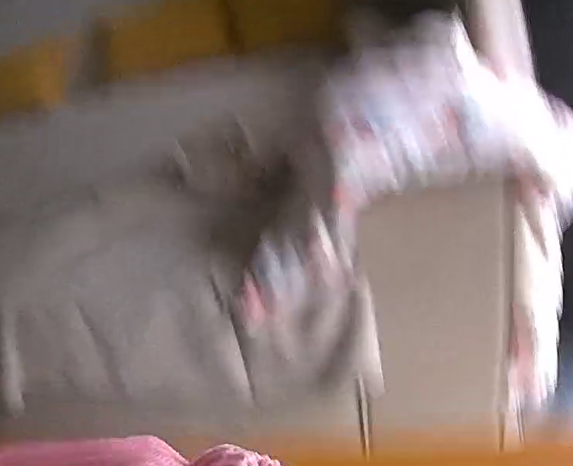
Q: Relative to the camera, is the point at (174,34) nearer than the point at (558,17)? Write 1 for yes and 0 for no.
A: 0
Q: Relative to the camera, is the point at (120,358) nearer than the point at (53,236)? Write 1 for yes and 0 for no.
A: 1
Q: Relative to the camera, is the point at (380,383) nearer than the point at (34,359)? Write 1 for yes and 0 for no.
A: 1
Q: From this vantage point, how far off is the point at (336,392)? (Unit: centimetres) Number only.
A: 84
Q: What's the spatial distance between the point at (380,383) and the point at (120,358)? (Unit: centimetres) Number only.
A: 43
